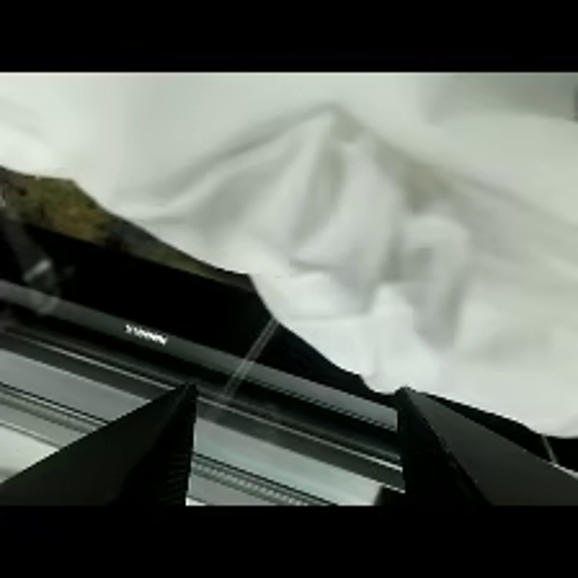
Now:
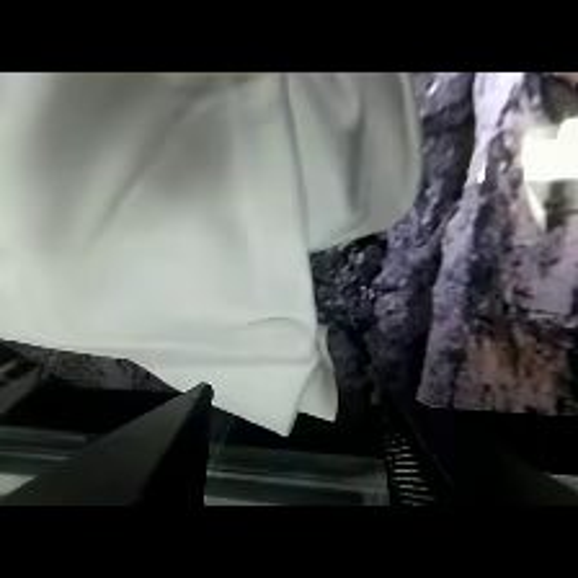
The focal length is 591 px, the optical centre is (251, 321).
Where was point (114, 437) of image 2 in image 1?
on the gripper
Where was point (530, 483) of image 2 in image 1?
on the gripper
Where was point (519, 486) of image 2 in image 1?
on the gripper
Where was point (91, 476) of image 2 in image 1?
on the gripper
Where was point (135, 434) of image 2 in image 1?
on the gripper
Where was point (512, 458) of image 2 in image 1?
on the gripper
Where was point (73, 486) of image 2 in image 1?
on the gripper
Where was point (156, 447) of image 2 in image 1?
on the gripper
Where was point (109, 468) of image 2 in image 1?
on the gripper
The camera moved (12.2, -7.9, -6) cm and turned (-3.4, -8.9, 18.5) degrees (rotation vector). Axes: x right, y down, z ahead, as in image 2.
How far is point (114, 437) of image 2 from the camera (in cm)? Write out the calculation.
Match in image 1: it moves with the camera, so can't triangulate
Depth ~ 13.1 cm
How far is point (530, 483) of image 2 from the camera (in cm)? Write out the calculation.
Match in image 1: it moves with the camera, so can't triangulate
Depth ~ 11.0 cm
